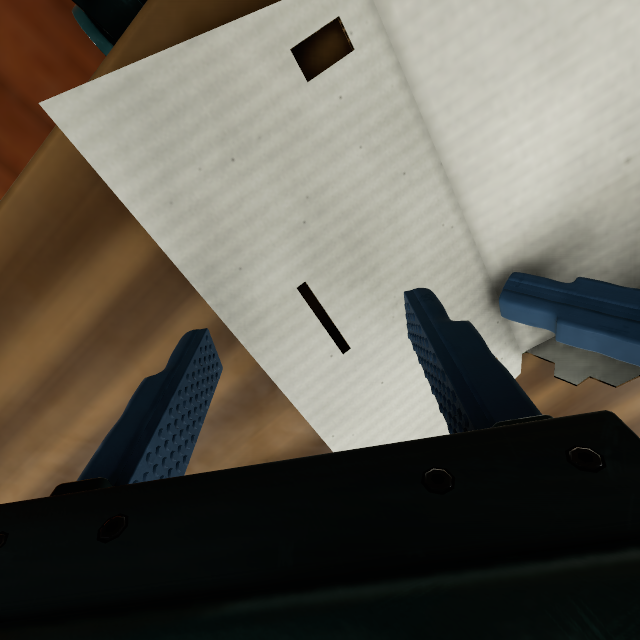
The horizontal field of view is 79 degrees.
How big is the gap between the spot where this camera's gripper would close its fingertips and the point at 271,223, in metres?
0.05

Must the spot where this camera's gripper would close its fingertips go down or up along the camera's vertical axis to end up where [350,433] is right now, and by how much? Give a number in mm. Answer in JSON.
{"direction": "down", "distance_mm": 59}

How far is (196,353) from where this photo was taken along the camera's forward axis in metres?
0.14

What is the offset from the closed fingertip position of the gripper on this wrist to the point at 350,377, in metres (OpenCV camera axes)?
(0.020, 0.026, 0.051)

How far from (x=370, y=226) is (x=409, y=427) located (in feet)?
0.39

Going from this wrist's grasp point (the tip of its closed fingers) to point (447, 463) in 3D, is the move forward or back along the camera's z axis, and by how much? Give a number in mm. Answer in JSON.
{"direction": "back", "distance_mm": 94}

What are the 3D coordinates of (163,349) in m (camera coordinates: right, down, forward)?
(-0.088, 0.017, 0.218)

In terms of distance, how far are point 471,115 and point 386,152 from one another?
0.04 metres

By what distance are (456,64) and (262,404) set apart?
20.3 cm

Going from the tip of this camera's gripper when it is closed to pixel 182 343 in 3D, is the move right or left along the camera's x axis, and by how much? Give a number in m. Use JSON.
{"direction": "left", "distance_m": 0.046}

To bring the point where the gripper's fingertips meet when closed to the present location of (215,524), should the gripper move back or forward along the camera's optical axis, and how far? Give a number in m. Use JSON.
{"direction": "back", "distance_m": 0.095}

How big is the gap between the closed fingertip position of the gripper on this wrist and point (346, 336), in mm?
47

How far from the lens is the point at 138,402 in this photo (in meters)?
0.11

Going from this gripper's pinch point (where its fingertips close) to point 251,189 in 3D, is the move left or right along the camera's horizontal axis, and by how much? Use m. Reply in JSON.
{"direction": "left", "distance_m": 0.024}

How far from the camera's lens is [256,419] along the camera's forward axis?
0.25 m

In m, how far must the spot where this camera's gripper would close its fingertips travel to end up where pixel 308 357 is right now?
0.04

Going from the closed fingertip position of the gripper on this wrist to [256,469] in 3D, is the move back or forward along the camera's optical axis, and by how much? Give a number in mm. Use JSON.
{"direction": "back", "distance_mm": 88}

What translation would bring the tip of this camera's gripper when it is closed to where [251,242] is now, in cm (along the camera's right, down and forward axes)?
(-2.5, -3.8, 1.4)

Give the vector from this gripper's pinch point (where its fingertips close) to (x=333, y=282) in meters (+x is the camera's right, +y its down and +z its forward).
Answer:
(0.011, -0.022, 0.032)

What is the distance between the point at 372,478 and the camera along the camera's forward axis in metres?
0.06
